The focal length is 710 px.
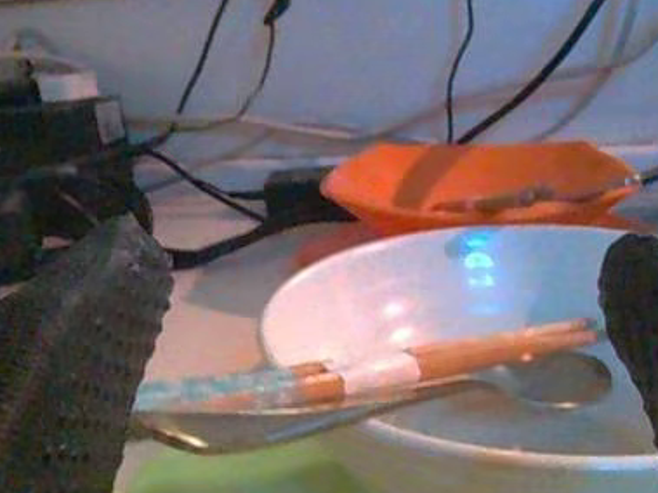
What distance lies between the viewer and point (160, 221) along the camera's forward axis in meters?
0.571

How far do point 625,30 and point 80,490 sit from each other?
0.532 m

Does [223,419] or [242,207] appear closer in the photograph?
[223,419]

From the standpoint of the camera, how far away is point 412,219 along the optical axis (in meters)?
0.360

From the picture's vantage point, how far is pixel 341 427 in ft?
0.528

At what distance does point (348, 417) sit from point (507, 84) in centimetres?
43.6

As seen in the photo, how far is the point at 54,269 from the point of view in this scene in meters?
0.084

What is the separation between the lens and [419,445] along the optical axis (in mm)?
155

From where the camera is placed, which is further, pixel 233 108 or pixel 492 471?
pixel 233 108

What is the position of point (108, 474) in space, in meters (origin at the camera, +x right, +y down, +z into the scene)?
(-0.025, 0.026, 0.081)

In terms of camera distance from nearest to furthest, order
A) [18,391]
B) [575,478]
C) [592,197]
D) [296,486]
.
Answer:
[18,391] < [575,478] < [296,486] < [592,197]

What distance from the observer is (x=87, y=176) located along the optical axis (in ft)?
1.754

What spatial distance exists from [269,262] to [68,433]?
0.396 m

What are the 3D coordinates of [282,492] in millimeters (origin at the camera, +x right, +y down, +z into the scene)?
(-14, 75, 220)

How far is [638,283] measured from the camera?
0.093 meters

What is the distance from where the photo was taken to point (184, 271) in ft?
1.529

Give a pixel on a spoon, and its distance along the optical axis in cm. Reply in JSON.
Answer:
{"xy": [355, 401], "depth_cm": 16.0}
